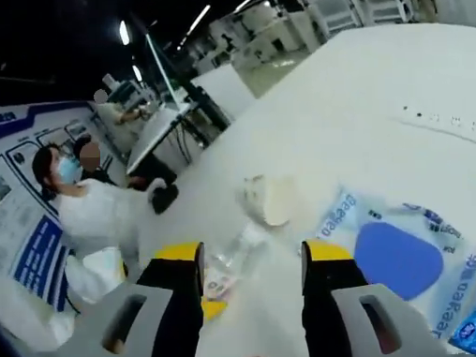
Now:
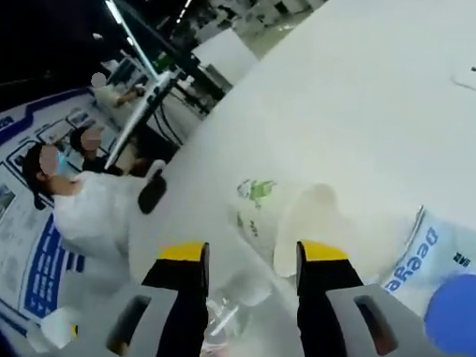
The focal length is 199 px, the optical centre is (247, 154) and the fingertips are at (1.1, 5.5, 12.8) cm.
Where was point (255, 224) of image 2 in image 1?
[255, 193]
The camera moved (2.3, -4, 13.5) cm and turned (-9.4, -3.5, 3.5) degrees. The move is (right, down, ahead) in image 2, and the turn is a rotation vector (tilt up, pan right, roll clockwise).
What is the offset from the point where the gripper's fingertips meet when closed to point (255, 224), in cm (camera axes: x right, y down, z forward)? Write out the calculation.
Match in image 1: (255, 193)
Lens distortion: small
Without the rotation = (255, 193) rotated by (9.4, 3.5, -3.5) degrees = (268, 159)
Disparity in y = 159 - 224 = -65 px
Pixels from centre = 159 - 154 = 5 px
Depth = (focal length × move down - pixels from centre × move ahead) / disparity = (199 × (-4) - 5 × 13.5) / (-65) = (-796 - 67.5) / (-65) = -863.5 / (-65) = 13.3 cm
Right of the camera ≈ 0.5 cm
Down from the camera ≈ 4.9 cm
Offset = (right, down, depth) - fingertips = (0.5, 4.9, 13.3) - (1.1, 5.5, 12.8) = (-0.6, -0.6, 0.5) cm
Between the fingers? maybe
